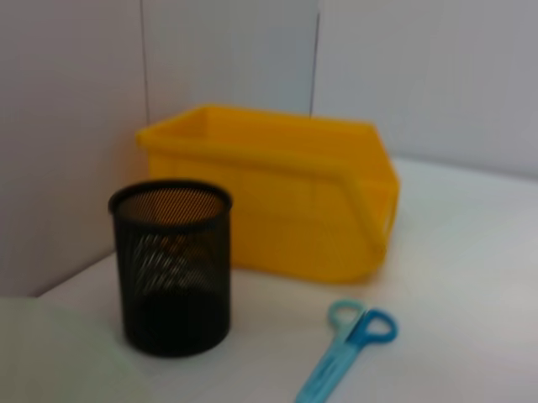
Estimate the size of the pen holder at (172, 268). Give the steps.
Actual span ~ 12.7 cm
Edge pixels: (170, 180), (170, 357)
Span in the image = 357 - 180 = 177 px
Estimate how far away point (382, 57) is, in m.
0.78
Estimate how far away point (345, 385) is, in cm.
33.5
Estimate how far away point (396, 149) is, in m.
0.82
